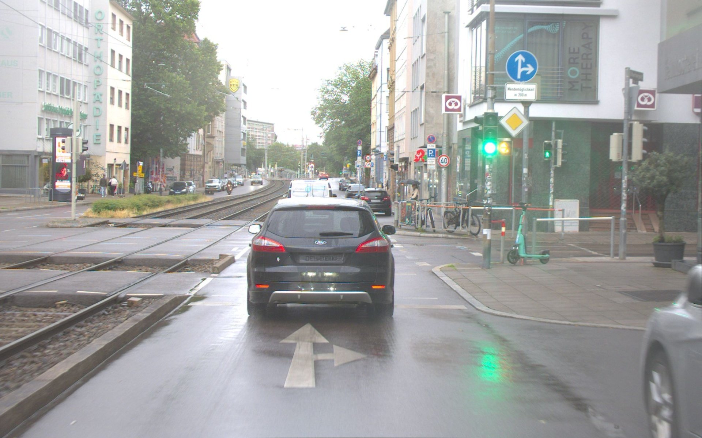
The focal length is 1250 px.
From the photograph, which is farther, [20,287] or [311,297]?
[20,287]

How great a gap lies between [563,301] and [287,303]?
4861mm

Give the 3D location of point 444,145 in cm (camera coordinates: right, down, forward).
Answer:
(452, -324, 5913)

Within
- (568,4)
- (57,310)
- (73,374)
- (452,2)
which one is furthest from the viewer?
(452,2)

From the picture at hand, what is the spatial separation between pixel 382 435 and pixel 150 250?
23130 mm

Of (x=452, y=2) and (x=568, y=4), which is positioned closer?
(x=568, y=4)

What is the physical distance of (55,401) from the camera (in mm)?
8862

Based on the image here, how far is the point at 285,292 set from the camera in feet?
46.4

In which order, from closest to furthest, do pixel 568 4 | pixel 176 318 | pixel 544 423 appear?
pixel 544 423 < pixel 176 318 < pixel 568 4

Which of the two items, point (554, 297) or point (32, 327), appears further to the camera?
point (554, 297)

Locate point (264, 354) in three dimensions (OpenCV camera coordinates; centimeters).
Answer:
(-80, 133, 1194)

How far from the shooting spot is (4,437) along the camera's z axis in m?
7.59

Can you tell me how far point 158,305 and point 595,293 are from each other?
6.47 meters

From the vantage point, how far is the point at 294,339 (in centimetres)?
1399

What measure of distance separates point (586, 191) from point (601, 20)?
18.5 ft

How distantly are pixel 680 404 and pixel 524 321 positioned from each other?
27.6ft

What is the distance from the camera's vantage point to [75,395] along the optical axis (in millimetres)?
9539

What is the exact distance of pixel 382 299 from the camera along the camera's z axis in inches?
559

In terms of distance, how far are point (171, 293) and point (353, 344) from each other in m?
5.21

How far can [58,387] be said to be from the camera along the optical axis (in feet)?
29.9

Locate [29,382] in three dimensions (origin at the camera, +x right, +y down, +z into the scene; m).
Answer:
(-2.45, 1.29, 9.62)

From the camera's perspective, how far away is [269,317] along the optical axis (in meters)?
14.2

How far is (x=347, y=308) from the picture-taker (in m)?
15.1
